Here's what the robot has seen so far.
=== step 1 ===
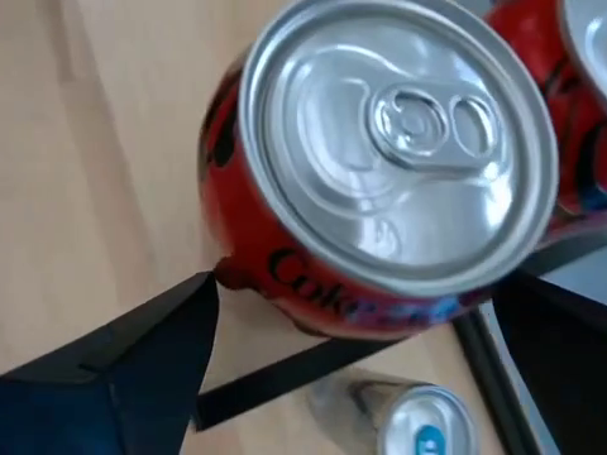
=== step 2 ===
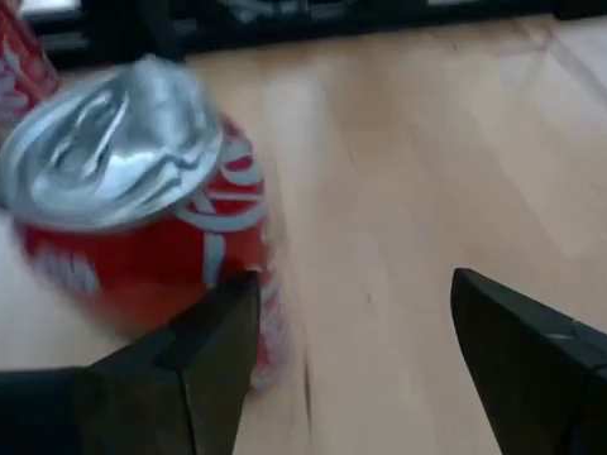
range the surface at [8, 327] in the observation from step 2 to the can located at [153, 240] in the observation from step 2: 171 millimetres.
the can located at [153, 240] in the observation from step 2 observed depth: 95 millimetres.
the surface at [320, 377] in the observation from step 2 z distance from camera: 187 millimetres.
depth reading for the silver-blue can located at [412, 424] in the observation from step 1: 190 millimetres.
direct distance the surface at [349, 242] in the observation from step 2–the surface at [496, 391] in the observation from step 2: 150 millimetres.
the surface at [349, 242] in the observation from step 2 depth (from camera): 233 millimetres.
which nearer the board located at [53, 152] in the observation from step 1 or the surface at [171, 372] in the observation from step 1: The surface at [171, 372] in the observation from step 1.
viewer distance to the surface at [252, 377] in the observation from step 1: 139 millimetres.
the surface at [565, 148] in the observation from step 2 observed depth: 270 millimetres.
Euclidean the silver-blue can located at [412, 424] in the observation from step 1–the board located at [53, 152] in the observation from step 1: 310 millimetres.
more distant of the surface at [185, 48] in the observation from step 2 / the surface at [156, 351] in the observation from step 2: The surface at [185, 48] in the observation from step 2.
